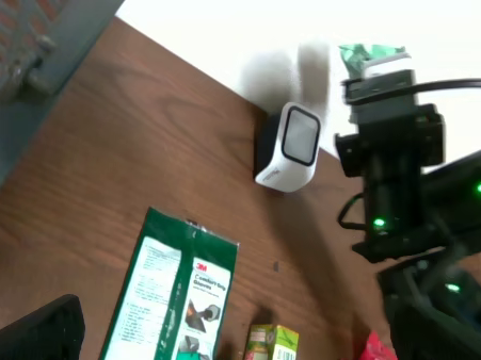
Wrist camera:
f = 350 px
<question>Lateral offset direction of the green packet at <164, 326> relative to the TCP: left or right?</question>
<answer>left</answer>
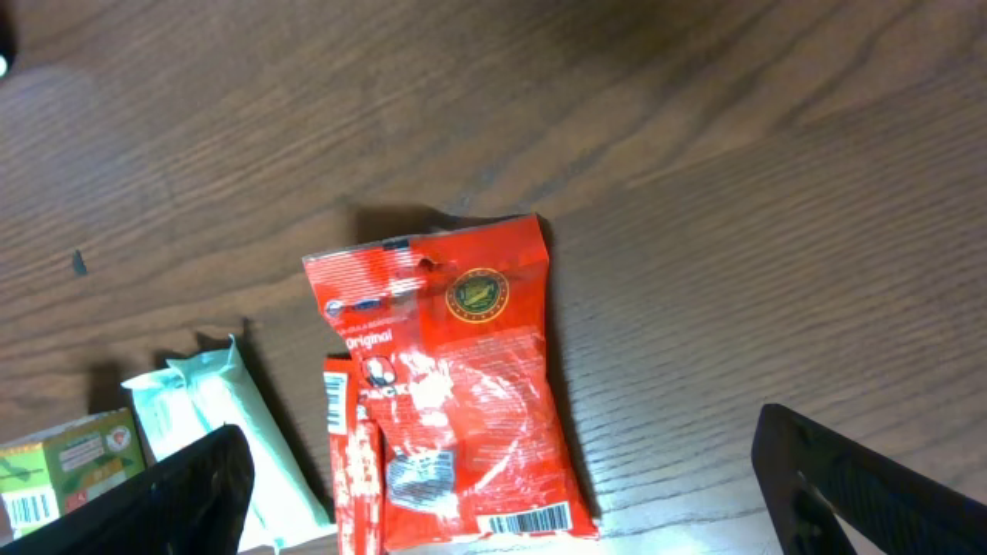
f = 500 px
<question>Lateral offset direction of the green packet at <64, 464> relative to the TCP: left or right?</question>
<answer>left</answer>
